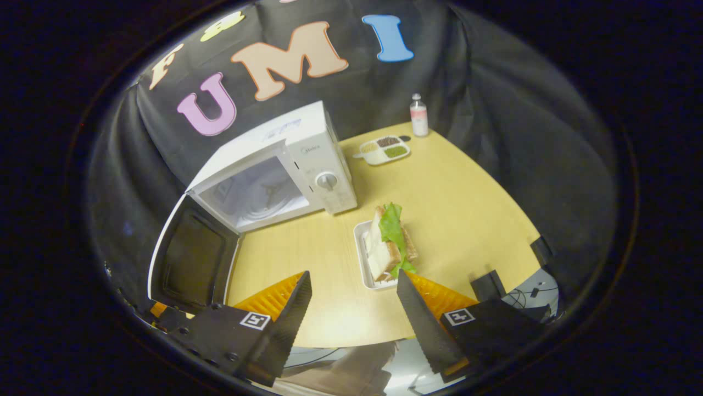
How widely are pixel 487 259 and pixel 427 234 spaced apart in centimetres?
15.5

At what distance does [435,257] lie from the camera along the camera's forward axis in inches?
12.12

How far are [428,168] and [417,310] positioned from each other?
46.3 centimetres

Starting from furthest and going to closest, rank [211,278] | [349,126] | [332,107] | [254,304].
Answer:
[349,126] → [332,107] → [211,278] → [254,304]

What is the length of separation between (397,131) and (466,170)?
33.8cm

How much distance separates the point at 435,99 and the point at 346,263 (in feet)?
2.565

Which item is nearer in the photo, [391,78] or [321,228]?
[321,228]

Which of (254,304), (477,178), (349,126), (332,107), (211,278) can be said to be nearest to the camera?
(254,304)

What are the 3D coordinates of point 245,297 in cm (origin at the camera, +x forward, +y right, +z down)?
(34.6, -28.7, 29.1)

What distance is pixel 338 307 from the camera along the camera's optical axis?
11.53 inches

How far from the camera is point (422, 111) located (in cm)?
48.3

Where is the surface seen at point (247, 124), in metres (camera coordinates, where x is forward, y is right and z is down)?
(0.538, -0.403, -0.347)

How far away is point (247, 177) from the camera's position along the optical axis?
0.628m

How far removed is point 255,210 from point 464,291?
59.5 centimetres

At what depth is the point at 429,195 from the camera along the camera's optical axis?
40.9 centimetres

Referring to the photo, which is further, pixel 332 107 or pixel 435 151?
pixel 332 107

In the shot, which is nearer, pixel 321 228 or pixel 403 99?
pixel 321 228

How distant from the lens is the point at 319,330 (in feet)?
0.859

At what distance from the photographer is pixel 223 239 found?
40.8 centimetres

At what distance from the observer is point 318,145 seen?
285mm

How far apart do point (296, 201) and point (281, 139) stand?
22.1 cm

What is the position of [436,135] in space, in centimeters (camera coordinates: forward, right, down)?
(56.1, 32.2, -28.9)

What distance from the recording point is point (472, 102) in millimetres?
554
